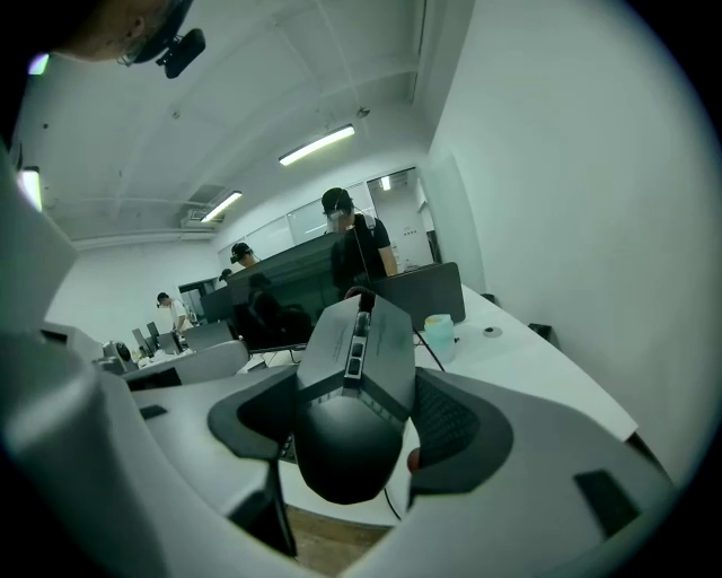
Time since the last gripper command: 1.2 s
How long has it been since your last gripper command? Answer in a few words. 1.2 seconds
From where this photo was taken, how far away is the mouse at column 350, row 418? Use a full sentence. From the viewpoint of this photo, the mouse at column 350, row 418 is 7.7 centimetres away.
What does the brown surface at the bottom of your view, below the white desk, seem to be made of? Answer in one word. Wood
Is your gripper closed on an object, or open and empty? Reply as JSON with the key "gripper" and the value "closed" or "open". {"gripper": "closed"}
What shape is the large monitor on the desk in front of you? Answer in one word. Rectangular
